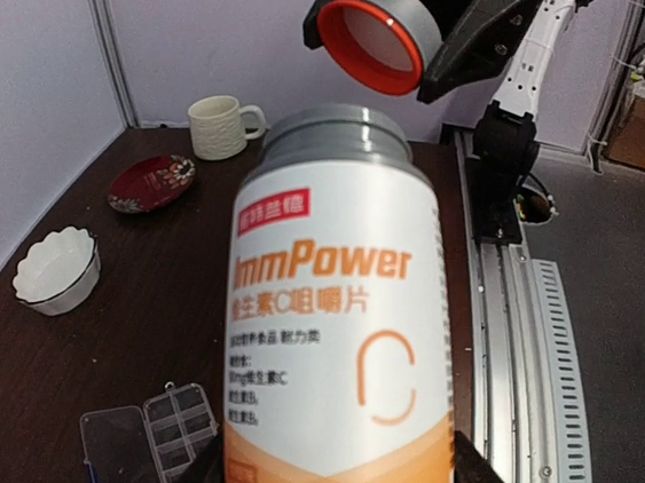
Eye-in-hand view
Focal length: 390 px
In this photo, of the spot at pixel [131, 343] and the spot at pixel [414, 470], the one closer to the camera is the spot at pixel [414, 470].
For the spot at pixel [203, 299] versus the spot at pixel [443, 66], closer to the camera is the spot at pixel [443, 66].
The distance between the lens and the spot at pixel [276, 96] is 731 millimeters.
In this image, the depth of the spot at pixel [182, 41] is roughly 681 millimeters.
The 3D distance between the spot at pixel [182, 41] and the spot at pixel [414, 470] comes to 823 millimeters.
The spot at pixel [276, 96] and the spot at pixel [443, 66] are 652 millimeters apart.
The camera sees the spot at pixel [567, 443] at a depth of 289 millimeters.
